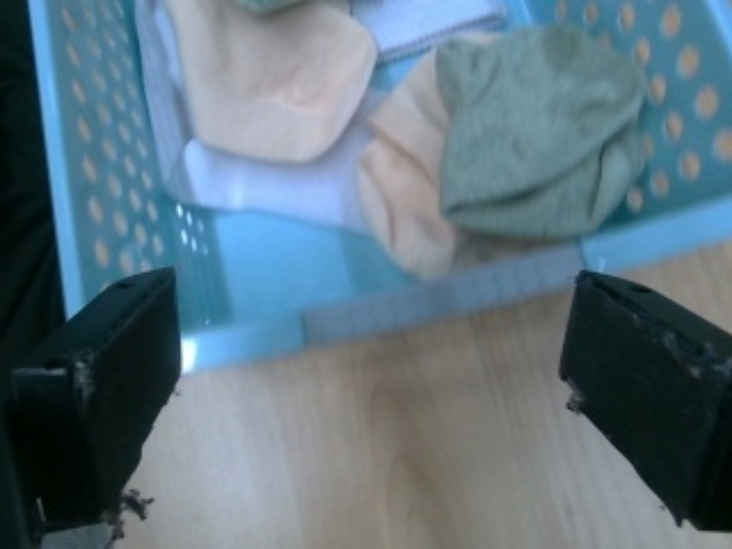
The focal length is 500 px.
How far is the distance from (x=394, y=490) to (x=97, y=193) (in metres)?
0.162

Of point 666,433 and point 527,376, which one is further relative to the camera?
point 527,376

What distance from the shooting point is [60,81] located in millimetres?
155

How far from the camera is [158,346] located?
8.4 cm

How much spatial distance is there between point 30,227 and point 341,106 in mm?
191

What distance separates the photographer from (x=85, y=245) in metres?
0.147

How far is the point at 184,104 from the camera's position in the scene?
0.731ft

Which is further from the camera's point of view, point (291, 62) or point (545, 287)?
point (291, 62)

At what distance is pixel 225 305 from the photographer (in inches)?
8.62

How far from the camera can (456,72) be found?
0.202 m

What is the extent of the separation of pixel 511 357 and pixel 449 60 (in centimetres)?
12.6

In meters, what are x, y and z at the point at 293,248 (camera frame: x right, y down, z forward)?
(-0.033, -0.012, 0.224)

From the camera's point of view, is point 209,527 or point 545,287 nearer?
point 545,287

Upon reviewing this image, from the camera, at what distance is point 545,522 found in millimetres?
206

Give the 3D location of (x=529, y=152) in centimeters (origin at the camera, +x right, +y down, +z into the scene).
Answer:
(5.9, -4.5, 18.8)

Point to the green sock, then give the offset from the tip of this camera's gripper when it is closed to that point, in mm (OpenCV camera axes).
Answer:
(536,126), offset (64, -62, 79)

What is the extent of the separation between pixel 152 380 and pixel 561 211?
0.499 feet

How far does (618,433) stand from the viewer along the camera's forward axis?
0.280 ft
